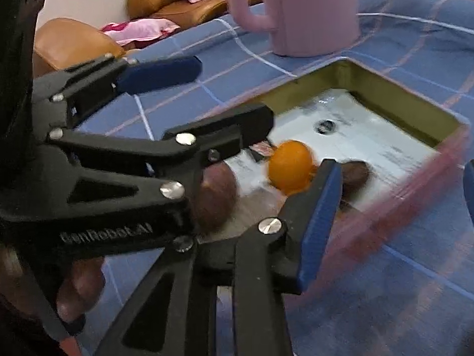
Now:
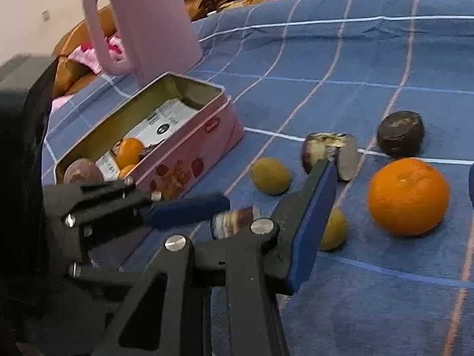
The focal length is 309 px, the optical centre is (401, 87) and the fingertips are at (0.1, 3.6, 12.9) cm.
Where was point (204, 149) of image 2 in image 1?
[431, 193]
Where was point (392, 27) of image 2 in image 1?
out of view
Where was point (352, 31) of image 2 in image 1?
out of view
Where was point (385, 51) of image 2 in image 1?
out of view
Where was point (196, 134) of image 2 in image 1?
[431, 177]
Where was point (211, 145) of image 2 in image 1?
[437, 188]
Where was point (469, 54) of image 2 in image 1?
out of view
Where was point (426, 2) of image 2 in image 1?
out of view
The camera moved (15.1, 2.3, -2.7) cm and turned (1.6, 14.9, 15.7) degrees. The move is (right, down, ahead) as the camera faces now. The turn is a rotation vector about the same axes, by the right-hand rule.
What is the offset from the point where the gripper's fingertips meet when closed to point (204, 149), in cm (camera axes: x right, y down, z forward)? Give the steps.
In image 1: (431, 193)
Lens distortion: too large to triangulate
Depth ≈ 21.8 cm
Right of the camera ≈ -16.5 cm
Down from the camera ≈ 5.2 cm
Offset = (right, down, depth) - fingertips = (-16.5, 5.2, 21.8) - (0.1, 3.6, 12.9) = (-16.6, 1.6, 8.9) cm
Would closing now pinch that exact spot? no
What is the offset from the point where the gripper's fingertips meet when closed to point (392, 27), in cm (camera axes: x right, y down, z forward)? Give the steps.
In image 1: out of view, so can't triangulate
Depth ≈ 34.7 cm
Right of the camera = (x - centre x) × depth / focal length = (392 - 401) × 34.7 / 309 = -1.0 cm
Down from the camera = (y - centre y) × depth / focal length = (27 - 87) × 34.7 / 309 = -6.7 cm
Offset = (right, down, depth) - fingertips = (-1.0, -6.7, 34.7) - (0.1, 3.6, 12.9) = (-1.1, -10.3, 21.8) cm
Would closing now pinch that exact spot? no
